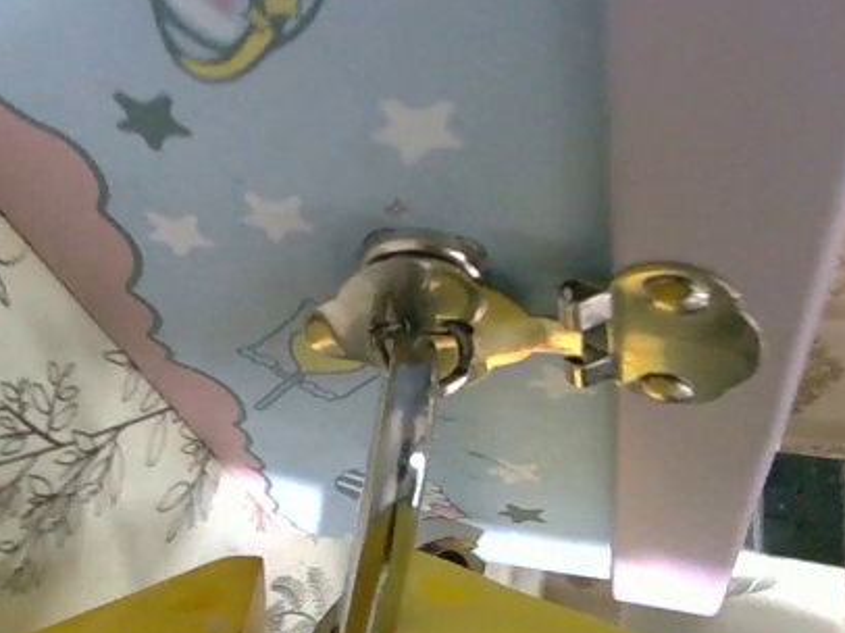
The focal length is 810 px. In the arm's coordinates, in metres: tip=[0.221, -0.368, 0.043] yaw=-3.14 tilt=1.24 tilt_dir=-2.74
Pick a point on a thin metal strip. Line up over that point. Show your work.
Thin metal strip: pixel (386, 482)
Where the gripper would land: (110, 559)
Error right in the image ≈ -0.021 m (measured parallel to the ground, though from here the point appears right of the landing spot)
Error up in the image ≈ 0.021 m
Image right, in the arm's axes = (cos(yaw), sin(yaw)) = (cos(-3.14), sin(-3.14)) = (-1.000, -0.002)
Image up, in the arm's axes = (-sin(yaw), cos(yaw)) = (0.002, -1.000)
Move = error right × image right + error up × image up = -0.021 × (-1.000, -0.002) + 0.021 × (0.002, -1.000) = (0.021, -0.021) m
New position = tip + move = (0.221, -0.368) + (0.021, -0.021) = (0.242, -0.389) m
Distance to move = √(0.021² + (-0.021)²) = 0.030 m
Lined up before moving (within 0.02 m)? 0.030 ≥ 0.02, so no
